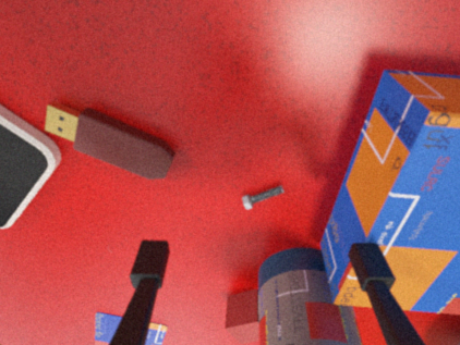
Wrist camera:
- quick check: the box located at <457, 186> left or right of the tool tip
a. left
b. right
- b.
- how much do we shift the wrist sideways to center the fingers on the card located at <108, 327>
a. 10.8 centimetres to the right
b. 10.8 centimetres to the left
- b.
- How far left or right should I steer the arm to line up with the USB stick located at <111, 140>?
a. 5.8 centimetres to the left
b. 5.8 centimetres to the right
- a.
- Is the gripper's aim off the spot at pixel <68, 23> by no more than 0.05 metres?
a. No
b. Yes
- a.
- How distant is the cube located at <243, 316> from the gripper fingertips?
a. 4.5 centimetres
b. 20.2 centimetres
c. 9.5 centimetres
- c.
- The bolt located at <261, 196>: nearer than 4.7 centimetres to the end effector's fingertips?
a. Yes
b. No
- a.
